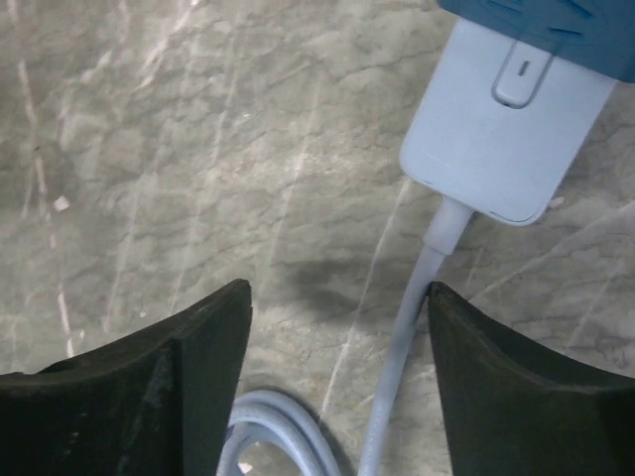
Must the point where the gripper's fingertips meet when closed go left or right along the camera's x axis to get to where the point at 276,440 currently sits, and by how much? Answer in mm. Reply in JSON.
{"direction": "left", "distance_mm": 24}

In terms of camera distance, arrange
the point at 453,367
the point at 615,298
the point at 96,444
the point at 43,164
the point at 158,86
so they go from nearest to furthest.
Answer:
the point at 96,444, the point at 453,367, the point at 615,298, the point at 158,86, the point at 43,164

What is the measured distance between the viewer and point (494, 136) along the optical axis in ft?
0.370

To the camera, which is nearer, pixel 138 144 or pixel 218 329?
pixel 218 329

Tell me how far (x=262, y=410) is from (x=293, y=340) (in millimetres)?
30

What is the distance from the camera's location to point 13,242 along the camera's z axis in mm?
212

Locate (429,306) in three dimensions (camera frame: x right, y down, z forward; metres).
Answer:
(0.038, 0.023, 0.143)

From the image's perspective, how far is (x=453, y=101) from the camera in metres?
0.117

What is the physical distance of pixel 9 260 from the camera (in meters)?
0.215

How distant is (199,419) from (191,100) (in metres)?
0.119

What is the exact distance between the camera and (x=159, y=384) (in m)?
0.083

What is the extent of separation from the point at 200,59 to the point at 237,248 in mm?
73

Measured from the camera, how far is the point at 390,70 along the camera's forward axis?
146mm

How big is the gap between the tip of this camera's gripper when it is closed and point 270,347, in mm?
49

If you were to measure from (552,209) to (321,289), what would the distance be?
0.088m

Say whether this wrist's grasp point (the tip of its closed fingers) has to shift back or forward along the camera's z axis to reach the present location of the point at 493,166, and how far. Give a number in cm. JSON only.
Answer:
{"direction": "back", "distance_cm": 3.5}

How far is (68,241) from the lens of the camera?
202 millimetres

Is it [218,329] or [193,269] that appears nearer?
[218,329]

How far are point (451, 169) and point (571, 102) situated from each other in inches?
1.36

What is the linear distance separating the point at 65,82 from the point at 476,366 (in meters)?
0.193

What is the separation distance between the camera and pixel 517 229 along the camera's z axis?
0.467ft

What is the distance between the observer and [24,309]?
21.8cm

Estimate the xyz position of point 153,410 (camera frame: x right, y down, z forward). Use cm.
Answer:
(-3.0, 3.1, 8.1)

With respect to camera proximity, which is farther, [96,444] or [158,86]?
[158,86]

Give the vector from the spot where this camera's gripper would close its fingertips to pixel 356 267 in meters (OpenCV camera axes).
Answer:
(0.008, -0.007, 0.013)

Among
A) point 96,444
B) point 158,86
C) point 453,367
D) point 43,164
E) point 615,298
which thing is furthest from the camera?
point 43,164

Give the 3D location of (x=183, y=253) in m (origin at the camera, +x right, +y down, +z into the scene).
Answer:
(-0.056, 0.006, 0.185)
